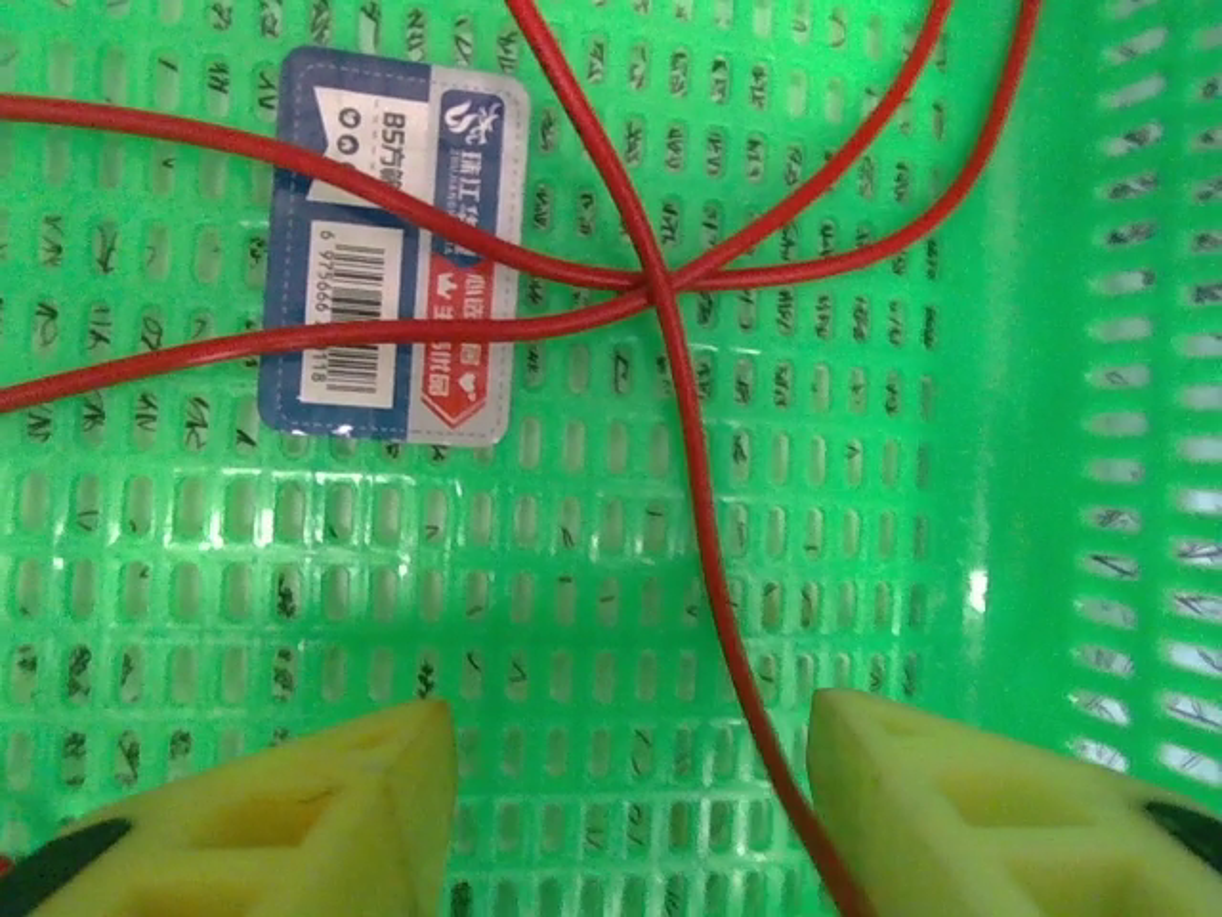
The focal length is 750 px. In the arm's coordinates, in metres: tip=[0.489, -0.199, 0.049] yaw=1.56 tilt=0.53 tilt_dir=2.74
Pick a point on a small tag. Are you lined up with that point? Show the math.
Small tag: pixel (440, 132)
Where the gripper would land: (600, 687)
Offset right in the picture ~ -0.024 m
Offset up in the picture ~ 0.082 m
Picture right, in the arm's axes = (cos(yaw), sin(yaw)) = (cos(1.56), sin(1.56)) = (0.011, 1.000)
Picture up, in the arm's axes = (-sin(yaw), cos(yaw)) = (-1.000, 0.011)
Move = offset right * picture right + offset up * picture up = -0.024 * (0.011, 1.000) + 0.082 * (-1.000, 0.011) = (-0.082, -0.023) m
New position = tip + move = (0.489, -0.199) + (-0.082, -0.023) = (0.407, -0.222) m
Length of the move = sqrt((-0.082)**2 + (-0.023)**2) = 0.085 m
Lined up (within 0.02 m)? 0.085 >= 0.02, so no
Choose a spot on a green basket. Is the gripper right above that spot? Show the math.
Green basket: pixel (965, 434)
Where the gripper would land: (600, 687)
Offset right in the picture ~ 0.062 m
Offset up in the picture ~ 0.039 m
Picture right, in the arm's axes = (cos(yaw), sin(yaw)) = (cos(1.56), sin(1.56)) = (0.011, 1.000)
Picture up, in the arm's axes = (-sin(yaw), cos(yaw)) = (-1.000, 0.011)
Move = offset right * picture right + offset up * picture up = 0.062 * (0.011, 1.000) + 0.039 * (-1.000, 0.011) = (-0.038, 0.062) m
New position = tip + move = (0.489, -0.199) + (-0.038, 0.062) = (0.451, -0.137) m
Length of the move = sqrt((-0.038)**2 + 0.062**2) = 0.073 m
Lined up (within 0.02 m)? 0.073 >= 0.02, so no
